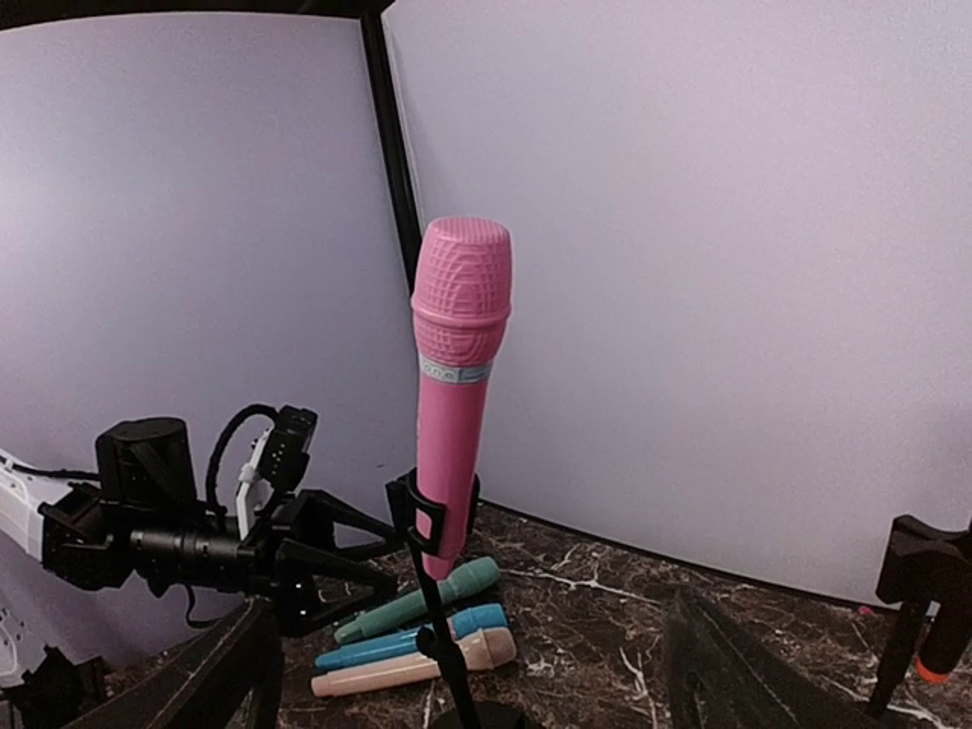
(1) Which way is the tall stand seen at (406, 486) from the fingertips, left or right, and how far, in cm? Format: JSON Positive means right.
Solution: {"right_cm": -4.0}
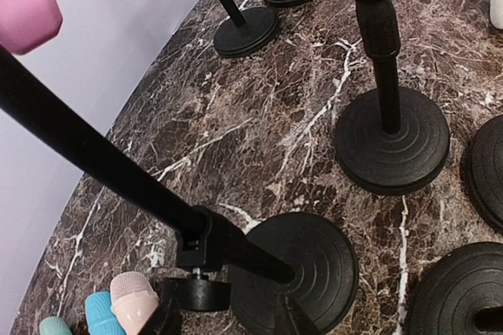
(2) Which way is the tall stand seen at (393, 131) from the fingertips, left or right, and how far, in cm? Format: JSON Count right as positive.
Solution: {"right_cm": 14.2}
